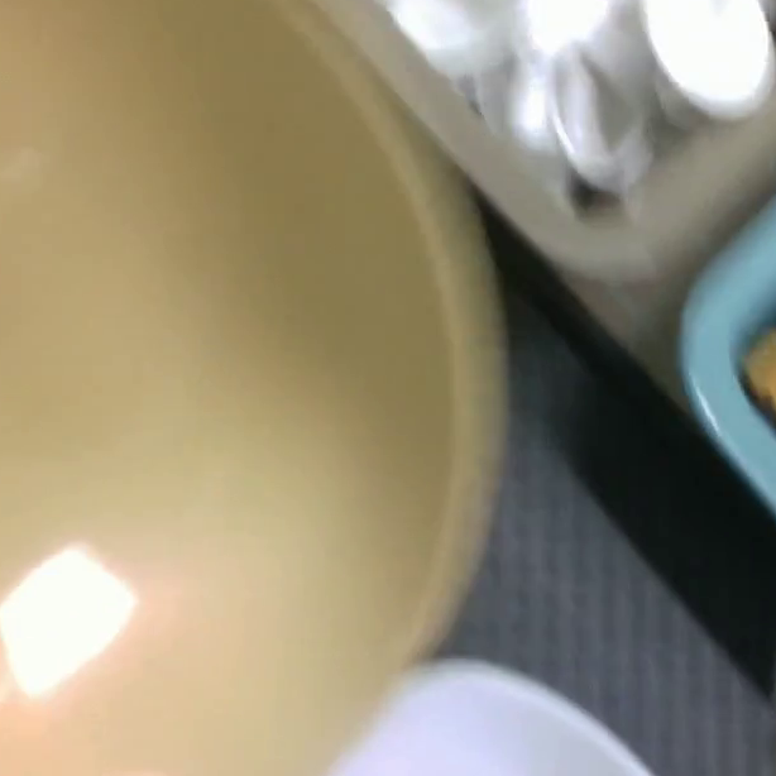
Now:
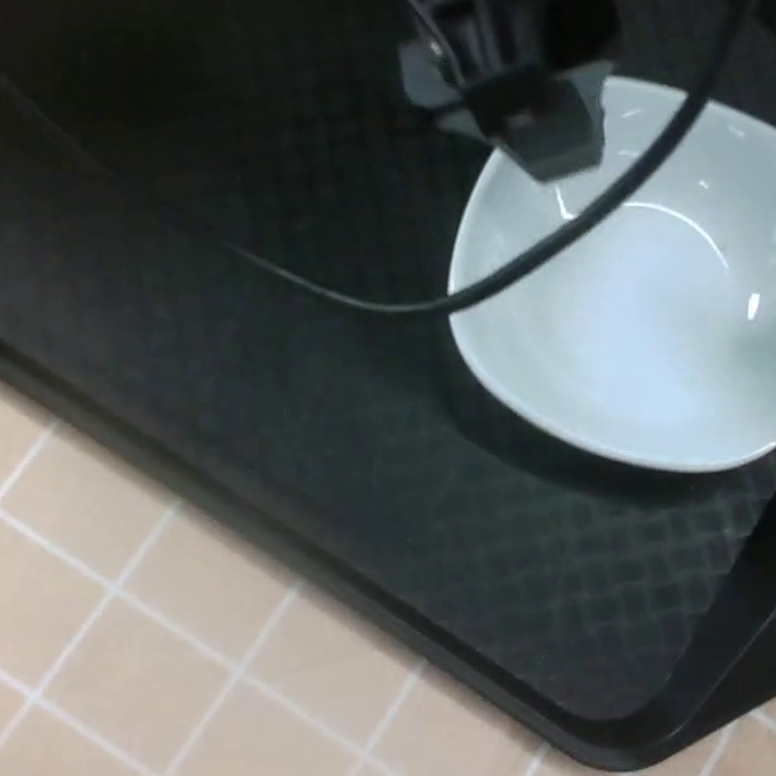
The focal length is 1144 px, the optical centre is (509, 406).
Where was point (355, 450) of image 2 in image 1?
out of view
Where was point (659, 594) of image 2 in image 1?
out of view
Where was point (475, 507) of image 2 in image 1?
out of view
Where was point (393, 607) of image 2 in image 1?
out of view
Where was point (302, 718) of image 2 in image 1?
out of view
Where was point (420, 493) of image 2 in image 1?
out of view
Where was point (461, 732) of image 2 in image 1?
out of view
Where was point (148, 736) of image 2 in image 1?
out of view
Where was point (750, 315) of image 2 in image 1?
out of view
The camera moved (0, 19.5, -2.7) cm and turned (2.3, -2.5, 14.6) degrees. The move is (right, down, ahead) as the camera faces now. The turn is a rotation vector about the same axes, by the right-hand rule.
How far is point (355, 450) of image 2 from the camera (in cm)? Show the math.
Match in image 1: out of view, so can't triangulate
Estimated depth ≈ 38.1 cm
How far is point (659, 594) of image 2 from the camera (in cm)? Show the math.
Match in image 1: out of view, so can't triangulate
Estimated depth ≈ 38.0 cm
